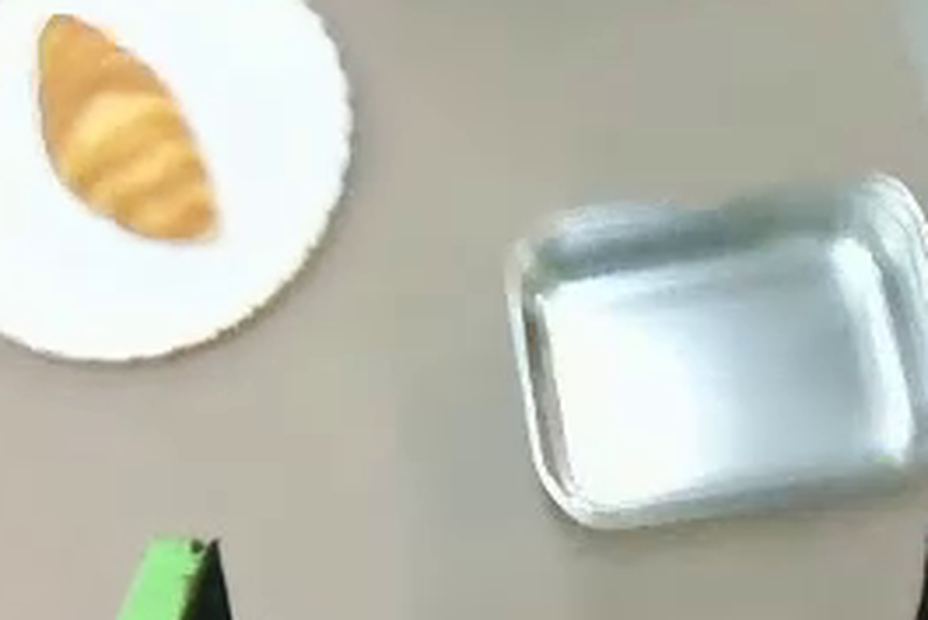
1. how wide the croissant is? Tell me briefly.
Maybe 2.6 inches.
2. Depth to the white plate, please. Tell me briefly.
About 22.9 inches.
